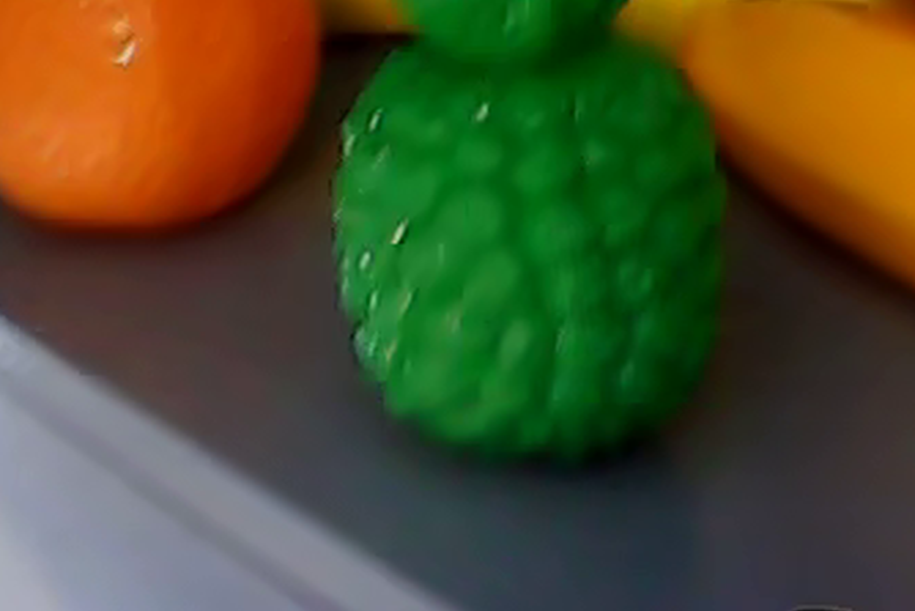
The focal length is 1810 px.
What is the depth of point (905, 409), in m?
0.202
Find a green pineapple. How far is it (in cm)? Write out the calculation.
Location: (524, 168)
Edge pixels: (354, 105), (699, 105)
Apparent span = 699 - 354 = 345 px
Actual span ≈ 3.5 cm
Distance from the camera = focal length × actual span / apparent span = 1810 × 3.5 / 345 = 18.4 cm
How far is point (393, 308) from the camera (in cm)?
18.0
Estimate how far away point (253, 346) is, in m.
0.219
